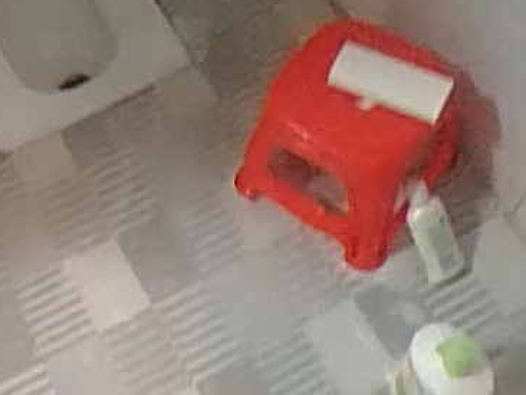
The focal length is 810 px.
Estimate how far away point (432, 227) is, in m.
1.277
